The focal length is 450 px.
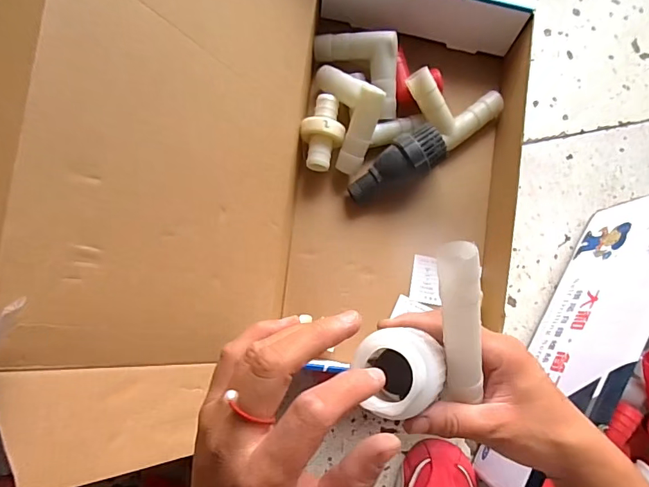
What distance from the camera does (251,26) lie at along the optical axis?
0.394m

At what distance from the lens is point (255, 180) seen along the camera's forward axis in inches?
16.11

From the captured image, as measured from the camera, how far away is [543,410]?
0.252m

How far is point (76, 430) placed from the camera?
26.7cm

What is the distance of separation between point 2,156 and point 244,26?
219mm

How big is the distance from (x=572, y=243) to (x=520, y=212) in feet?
0.250

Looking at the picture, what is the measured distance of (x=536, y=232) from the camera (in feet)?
1.779

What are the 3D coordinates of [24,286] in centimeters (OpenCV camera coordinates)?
(-16.2, 2.5, 25.3)

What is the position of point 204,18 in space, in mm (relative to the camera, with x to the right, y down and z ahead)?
(-88, -164, 355)

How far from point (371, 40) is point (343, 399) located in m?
0.431

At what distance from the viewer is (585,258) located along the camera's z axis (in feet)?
1.611

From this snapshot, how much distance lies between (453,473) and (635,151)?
0.465 m

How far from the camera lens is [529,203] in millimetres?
543

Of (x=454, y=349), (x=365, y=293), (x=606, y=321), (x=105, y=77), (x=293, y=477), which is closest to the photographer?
(x=293, y=477)

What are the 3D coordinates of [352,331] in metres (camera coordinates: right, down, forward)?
(0.014, 0.044, 0.215)

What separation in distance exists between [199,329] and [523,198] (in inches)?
16.10

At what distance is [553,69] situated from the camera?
0.574 metres

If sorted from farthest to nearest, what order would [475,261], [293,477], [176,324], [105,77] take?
[176,324], [105,77], [475,261], [293,477]

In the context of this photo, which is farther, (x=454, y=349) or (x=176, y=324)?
(x=176, y=324)

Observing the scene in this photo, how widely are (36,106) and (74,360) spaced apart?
14.6cm

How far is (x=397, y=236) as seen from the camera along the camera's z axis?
1.708 feet

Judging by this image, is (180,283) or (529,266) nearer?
(180,283)
